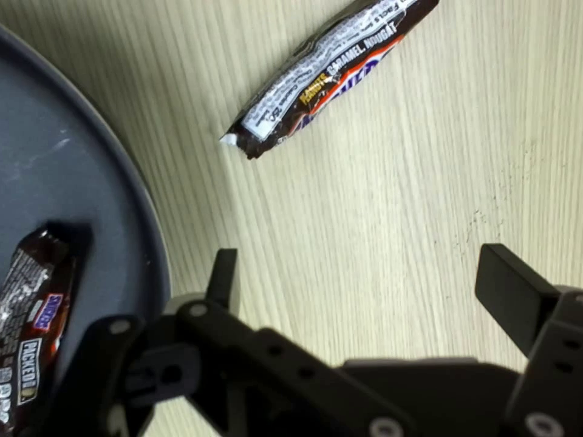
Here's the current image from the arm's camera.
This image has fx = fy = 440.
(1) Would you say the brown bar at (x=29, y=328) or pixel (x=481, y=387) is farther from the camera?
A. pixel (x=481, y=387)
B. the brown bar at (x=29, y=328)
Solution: B
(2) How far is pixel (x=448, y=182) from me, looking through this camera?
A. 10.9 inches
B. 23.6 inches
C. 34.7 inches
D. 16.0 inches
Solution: A
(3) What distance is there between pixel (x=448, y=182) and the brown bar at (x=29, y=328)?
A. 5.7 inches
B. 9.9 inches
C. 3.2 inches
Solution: B
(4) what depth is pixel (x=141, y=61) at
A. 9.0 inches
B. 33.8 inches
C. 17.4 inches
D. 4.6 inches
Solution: A
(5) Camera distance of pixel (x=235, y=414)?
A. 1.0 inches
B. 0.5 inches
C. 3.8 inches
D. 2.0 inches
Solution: C
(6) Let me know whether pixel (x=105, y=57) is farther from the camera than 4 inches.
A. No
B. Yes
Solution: B
